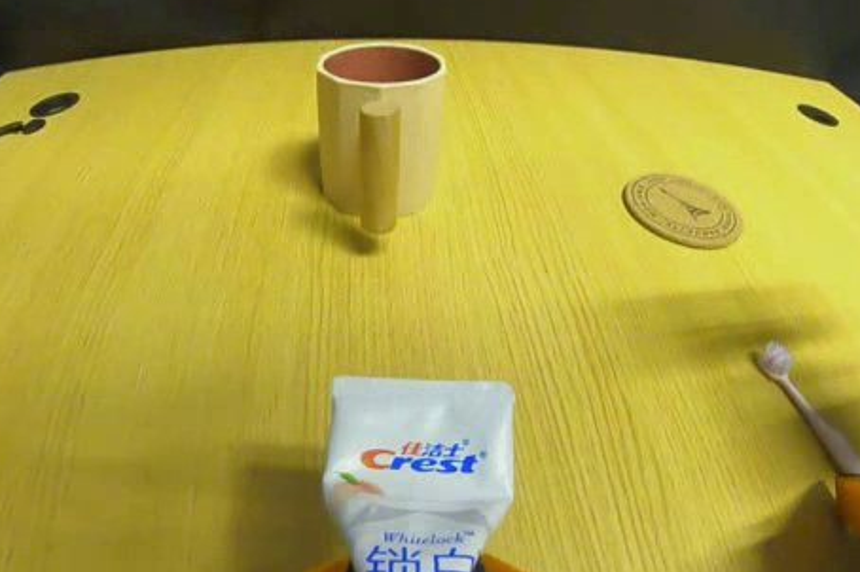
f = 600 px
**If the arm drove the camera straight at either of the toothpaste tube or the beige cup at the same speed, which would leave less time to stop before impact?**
The toothpaste tube.

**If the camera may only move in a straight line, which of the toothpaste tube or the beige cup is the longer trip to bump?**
The beige cup.

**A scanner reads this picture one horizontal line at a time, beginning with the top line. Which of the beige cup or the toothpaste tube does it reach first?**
The beige cup.

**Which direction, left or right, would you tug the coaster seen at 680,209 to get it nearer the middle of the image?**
Left.

